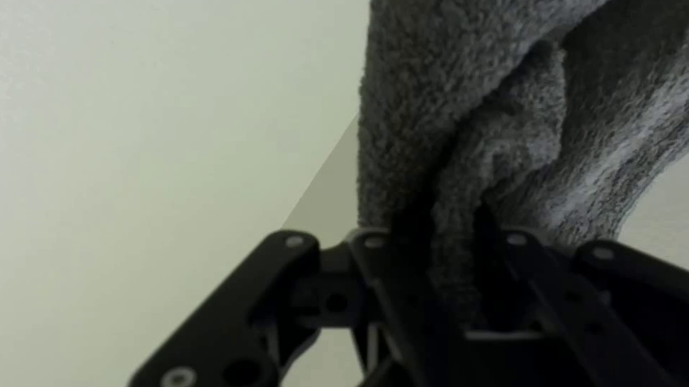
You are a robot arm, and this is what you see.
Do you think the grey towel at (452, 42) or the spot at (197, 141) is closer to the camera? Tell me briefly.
Closer: the grey towel at (452, 42)
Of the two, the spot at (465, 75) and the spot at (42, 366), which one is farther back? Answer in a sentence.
The spot at (42, 366) is deeper.
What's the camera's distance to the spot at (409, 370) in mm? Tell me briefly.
83mm.
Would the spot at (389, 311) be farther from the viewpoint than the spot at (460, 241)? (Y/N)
N
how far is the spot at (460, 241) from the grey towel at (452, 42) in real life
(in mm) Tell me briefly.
Best guess: 50mm.
